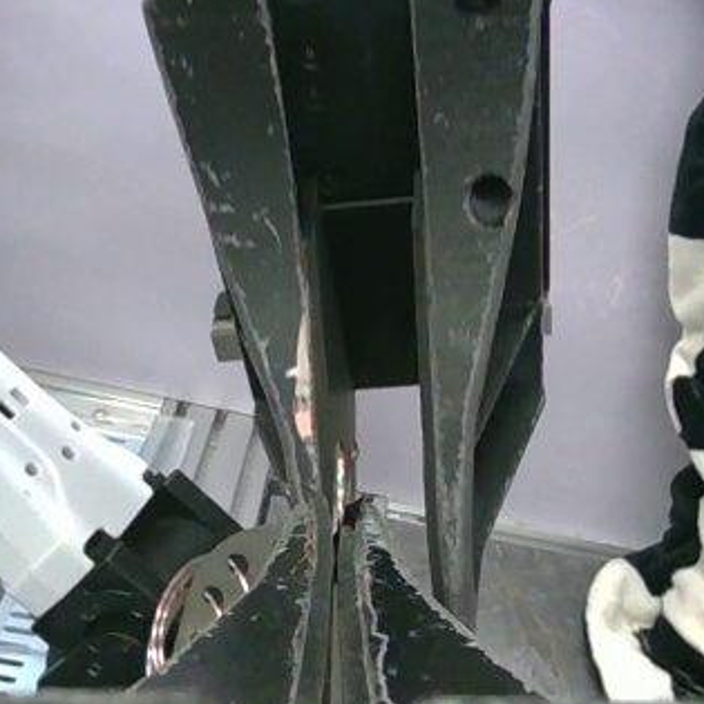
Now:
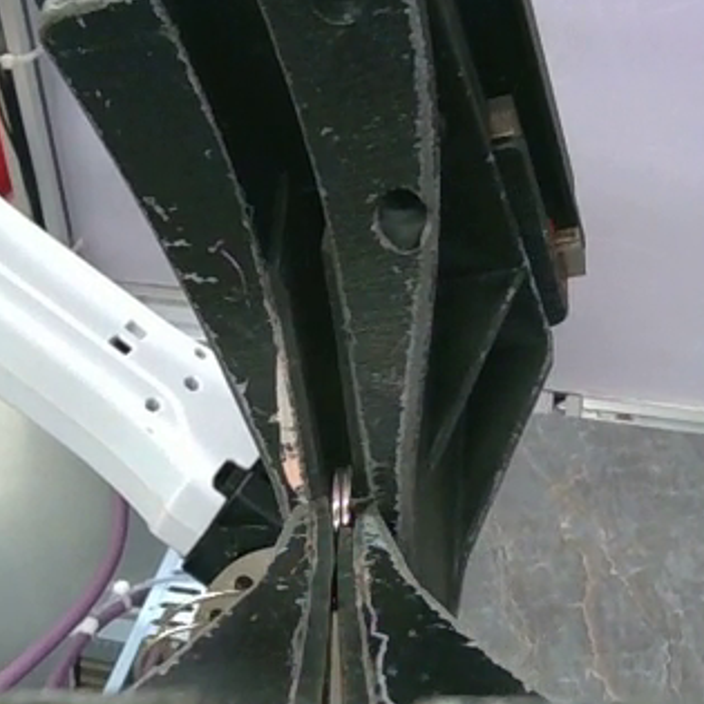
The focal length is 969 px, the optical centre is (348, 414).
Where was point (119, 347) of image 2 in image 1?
[3, 411]
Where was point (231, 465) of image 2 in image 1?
[101, 534]
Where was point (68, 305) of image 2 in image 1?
out of view
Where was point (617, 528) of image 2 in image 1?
hidden
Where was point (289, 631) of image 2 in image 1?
on the gripper
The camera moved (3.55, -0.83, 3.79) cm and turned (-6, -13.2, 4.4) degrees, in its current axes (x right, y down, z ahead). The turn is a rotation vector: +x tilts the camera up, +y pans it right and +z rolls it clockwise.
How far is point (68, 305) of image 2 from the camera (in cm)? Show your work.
In image 1: out of view, so can't triangulate
Depth by eye: about 35.8 cm
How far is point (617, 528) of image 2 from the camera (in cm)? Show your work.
In image 1: hidden, so can't triangulate
Depth by eye: about 53.6 cm
